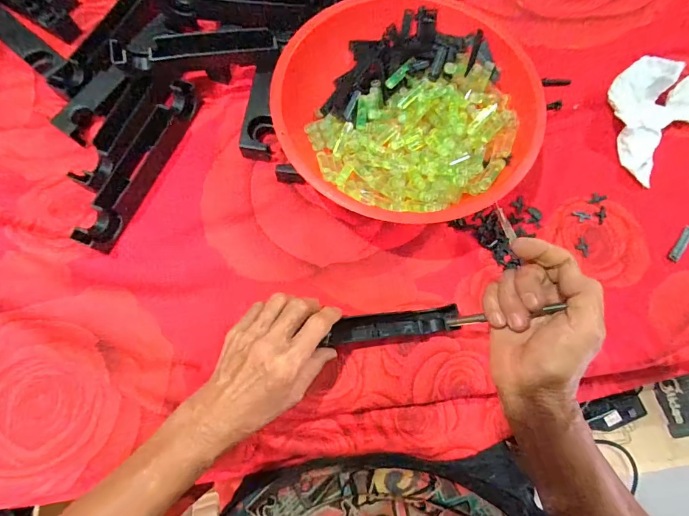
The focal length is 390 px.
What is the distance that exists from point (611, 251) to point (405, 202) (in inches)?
8.98

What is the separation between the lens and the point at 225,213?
401 millimetres

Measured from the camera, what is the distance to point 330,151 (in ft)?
1.315

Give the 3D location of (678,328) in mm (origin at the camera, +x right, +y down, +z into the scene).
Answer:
(328, 69, 370)

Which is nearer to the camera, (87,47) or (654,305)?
(654,305)

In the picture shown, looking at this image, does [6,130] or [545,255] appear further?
[6,130]

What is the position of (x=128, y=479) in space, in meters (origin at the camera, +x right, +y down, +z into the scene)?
(-0.148, 0.153, 0.278)

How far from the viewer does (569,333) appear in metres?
0.251

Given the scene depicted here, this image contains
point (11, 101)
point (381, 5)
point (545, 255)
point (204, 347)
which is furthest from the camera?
point (11, 101)

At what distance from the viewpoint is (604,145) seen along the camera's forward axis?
1.392ft

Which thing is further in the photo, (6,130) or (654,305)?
(6,130)

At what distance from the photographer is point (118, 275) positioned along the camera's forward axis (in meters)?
0.392

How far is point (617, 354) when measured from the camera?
37.3 centimetres

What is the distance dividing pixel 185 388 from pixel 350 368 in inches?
5.81

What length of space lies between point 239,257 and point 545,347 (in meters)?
0.279

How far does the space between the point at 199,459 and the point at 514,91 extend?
16.82 inches

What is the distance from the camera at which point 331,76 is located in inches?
16.64

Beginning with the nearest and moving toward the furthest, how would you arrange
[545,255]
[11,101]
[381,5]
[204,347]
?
[545,255], [204,347], [381,5], [11,101]

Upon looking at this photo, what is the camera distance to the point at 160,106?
0.425 metres

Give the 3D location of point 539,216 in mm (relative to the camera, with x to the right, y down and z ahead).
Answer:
(205, -44, 403)

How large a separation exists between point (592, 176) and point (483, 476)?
33.6cm

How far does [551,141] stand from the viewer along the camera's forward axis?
427 mm

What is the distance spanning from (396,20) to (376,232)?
0.226 meters
